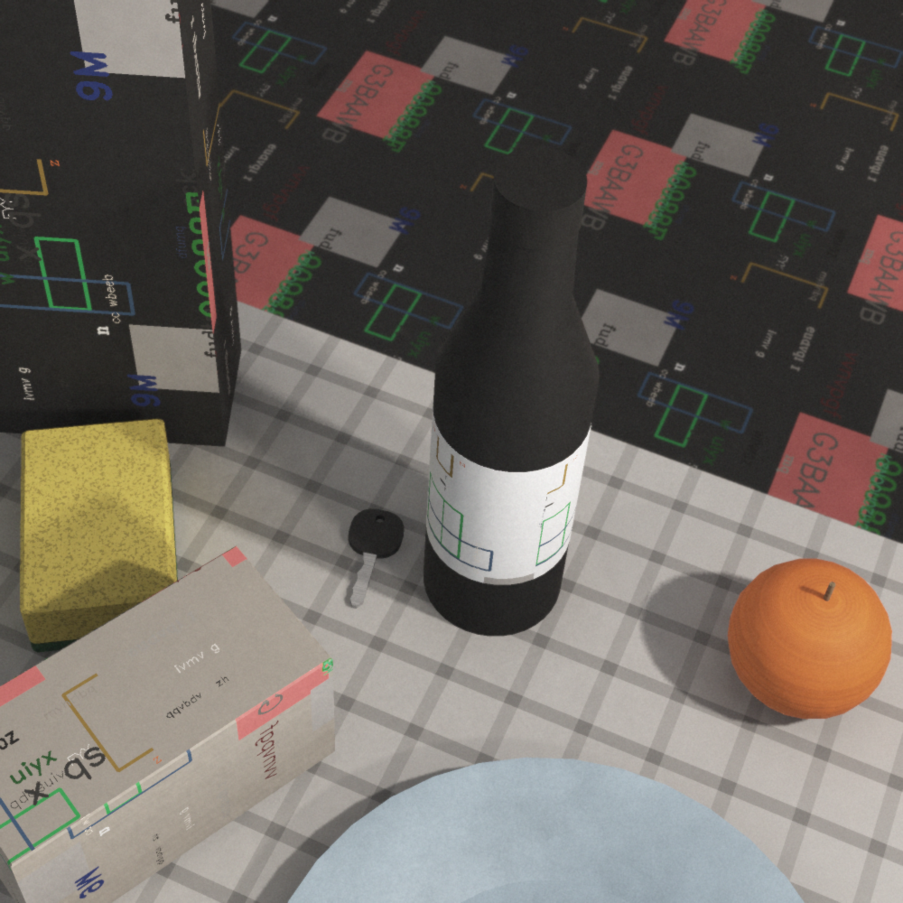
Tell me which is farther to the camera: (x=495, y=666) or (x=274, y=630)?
(x=495, y=666)

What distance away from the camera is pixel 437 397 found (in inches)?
22.73

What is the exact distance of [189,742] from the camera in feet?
1.80

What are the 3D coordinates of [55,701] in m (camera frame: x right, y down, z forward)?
(-0.140, 0.088, 0.557)

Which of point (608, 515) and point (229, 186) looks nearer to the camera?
point (608, 515)

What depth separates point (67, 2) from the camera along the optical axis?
1.747ft

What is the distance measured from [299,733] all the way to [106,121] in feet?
0.78

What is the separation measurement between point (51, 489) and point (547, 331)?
243 mm

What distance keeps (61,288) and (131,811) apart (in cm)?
21.9

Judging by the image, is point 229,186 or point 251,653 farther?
point 229,186

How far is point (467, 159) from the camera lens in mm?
1746

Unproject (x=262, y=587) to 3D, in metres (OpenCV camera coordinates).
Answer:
(-0.071, 0.051, 0.591)

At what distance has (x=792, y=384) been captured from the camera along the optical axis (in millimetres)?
1565

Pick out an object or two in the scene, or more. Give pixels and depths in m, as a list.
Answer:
- key [373,544]: 0.689 m

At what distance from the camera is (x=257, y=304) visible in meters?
1.60

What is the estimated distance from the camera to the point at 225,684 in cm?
56.5

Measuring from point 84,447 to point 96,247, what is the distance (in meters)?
0.10

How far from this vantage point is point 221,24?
187.0cm
